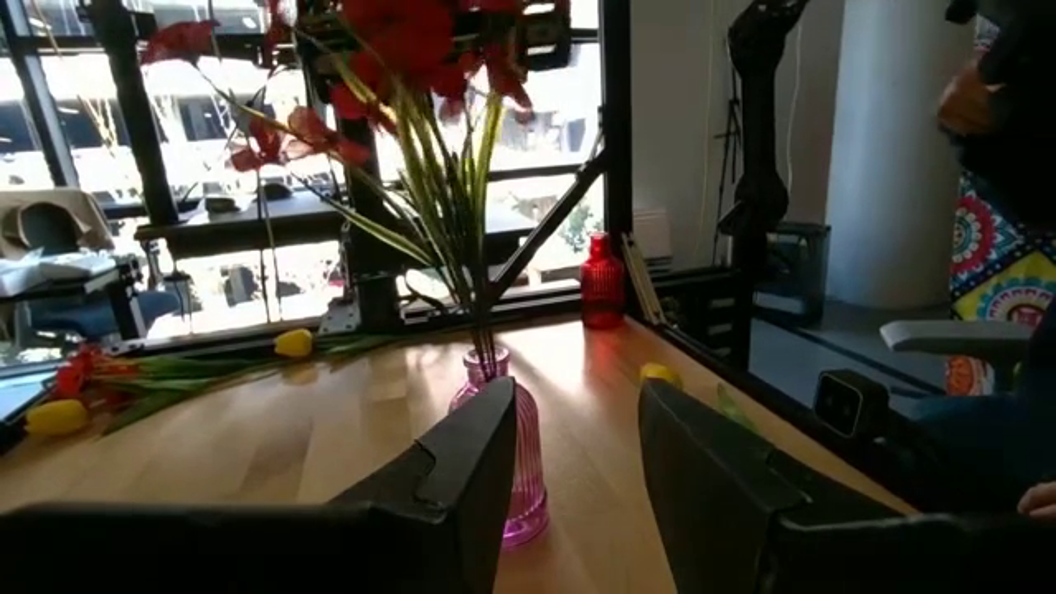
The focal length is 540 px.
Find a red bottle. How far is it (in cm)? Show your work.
Position in the image: (603, 269)
Edges: (581, 281), (624, 281)
Span in the image = 624 - 581 = 43 px
Real span ≈ 6.1 cm
Depth = focal length · real span / span in the image = 540 · 6.1 / 43 = 76.6 cm
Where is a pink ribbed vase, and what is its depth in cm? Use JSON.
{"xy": [525, 517], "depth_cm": 36.0}
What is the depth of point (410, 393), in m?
0.600
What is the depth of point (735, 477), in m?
0.066
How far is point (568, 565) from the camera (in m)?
0.344
